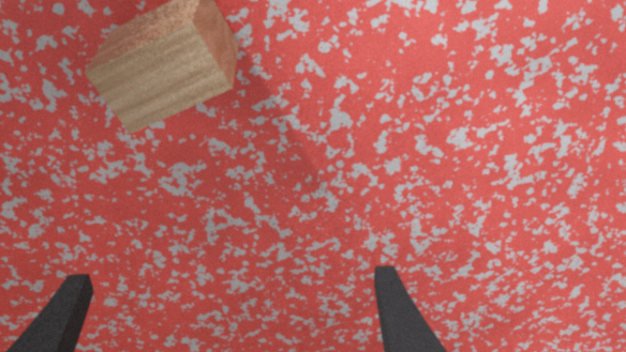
Between point 152,174 and the block near 165,60, the more distant from the lens is point 152,174.
Looking through the camera, point 441,123 is about 14.7 in away.
Of point 14,318 and point 302,183, the one with the larger depth is point 14,318.
The Euclidean distance from point 398,31 to the block near 165,60 measures 5.3 in.
